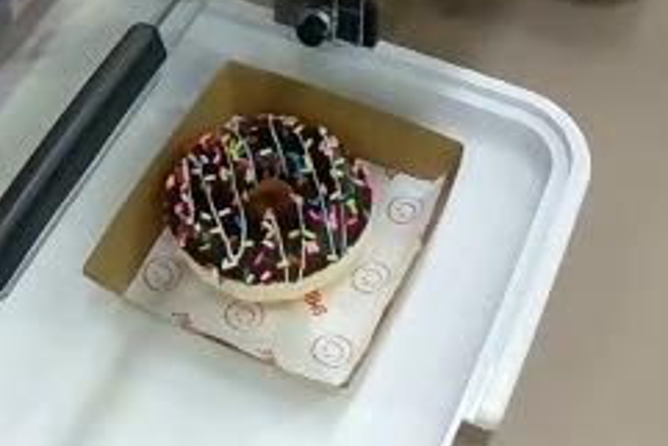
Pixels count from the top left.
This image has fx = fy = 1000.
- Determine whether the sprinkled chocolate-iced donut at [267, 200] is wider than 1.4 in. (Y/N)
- Y
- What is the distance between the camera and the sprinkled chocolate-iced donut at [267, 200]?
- approx. 44.7 cm
